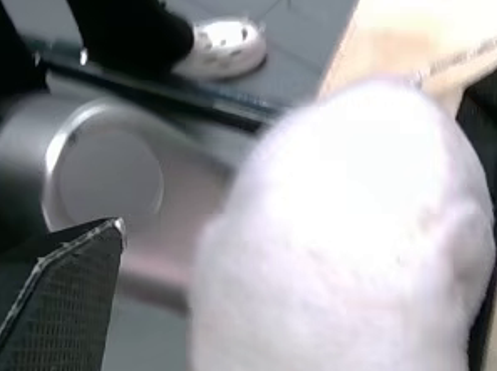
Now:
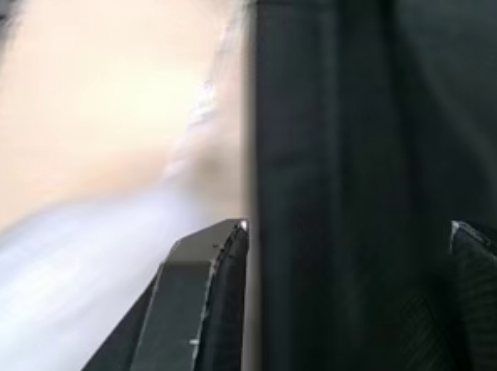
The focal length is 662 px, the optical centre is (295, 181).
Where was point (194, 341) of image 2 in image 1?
on the gripper
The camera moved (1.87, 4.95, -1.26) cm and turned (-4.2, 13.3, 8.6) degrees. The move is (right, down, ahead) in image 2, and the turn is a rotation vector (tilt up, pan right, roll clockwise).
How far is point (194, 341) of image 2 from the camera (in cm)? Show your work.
In image 1: it moves with the camera, so can't triangulate
Estimated depth ≈ 6.5 cm
